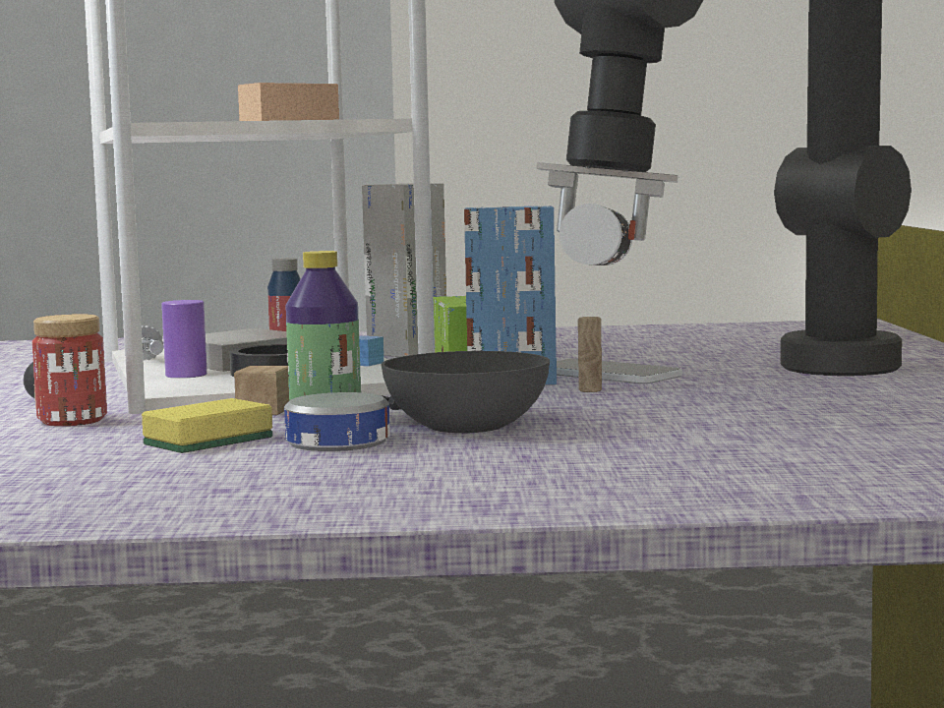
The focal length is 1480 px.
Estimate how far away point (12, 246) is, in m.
5.23
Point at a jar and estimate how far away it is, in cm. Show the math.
Location: (69, 370)
Edges: (66, 314), (72, 425)
Size in pixels = sqrt((72 - 66)^2 + (425 - 314)^2) = 111 px
Real size: about 9.8 cm
Depth = focal length * real size / size in pixels = 1480 * 9.8 / 111 = 130.7 cm
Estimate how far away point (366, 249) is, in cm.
174.0
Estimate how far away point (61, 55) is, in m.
5.36
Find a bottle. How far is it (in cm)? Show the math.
Location: (323, 330)
Edges: (286, 326), (358, 323)
Size in pixels = sqrt((358 - 286)^2 + (326 - 323)^2) = 72 px
Real size: about 6.2 cm
Depth = focal length * real size / size in pixels = 1480 * 6.2 / 72 = 127.4 cm
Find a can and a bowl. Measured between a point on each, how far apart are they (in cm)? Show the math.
Can: at (336, 421), depth: about 116.4 cm
Bowl: at (466, 392), depth: about 119.4 cm
Offset across the image: about 10.4 cm
Depth offset = 119.4 - 116.4 = 3.0 cm
Distance = sqrt(offset across the image^2 + depth offset^2) = sqrt(10.4^2 + 3.0^2) = 10.8 cm
